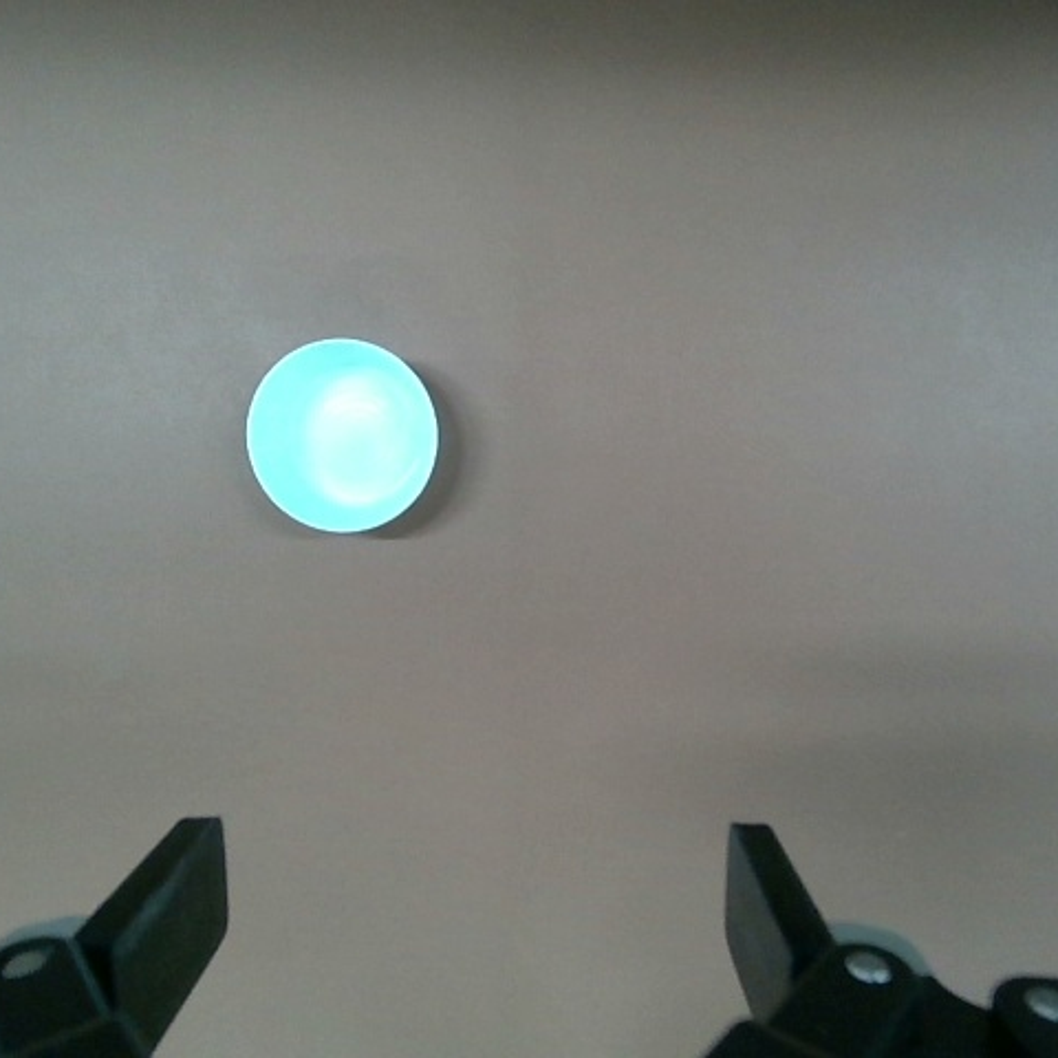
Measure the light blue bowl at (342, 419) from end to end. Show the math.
True size ≈ 12.1 cm
Opposite edges: (274, 366), (411, 504)
Size in pixels = √((411 - 274)² + (504 - 366)²) = 194 px
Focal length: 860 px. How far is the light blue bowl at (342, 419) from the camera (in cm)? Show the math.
Depth = focal length × true size / size in pixels = 860 × 12.1 / 194 = 53.6 cm
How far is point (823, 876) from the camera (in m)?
0.578
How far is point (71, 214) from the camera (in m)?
0.564
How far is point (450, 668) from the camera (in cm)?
57.9
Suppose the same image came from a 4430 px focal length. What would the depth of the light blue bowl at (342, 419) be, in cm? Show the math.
Depth = focal length × true size / size in pixels = 4430 × 12.1 / 194 = 276.3 cm
